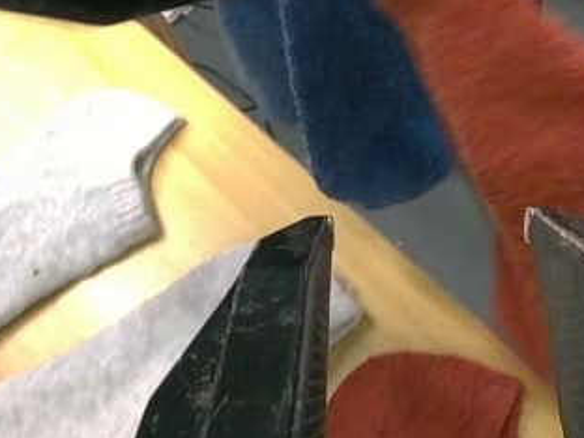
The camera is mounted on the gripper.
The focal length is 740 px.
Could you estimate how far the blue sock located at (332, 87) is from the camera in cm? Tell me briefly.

Around 18.2 cm.

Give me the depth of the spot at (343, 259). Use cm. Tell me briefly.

Close to 29.3 cm.

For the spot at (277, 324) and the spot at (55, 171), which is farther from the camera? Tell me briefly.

Looks like the spot at (55, 171).

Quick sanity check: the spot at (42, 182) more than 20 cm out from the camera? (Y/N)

Y

